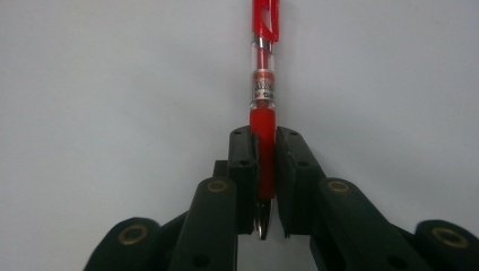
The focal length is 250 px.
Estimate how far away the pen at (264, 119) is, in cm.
11.0
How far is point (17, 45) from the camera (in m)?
0.14
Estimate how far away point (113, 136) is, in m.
0.13
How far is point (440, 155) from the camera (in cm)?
12.8
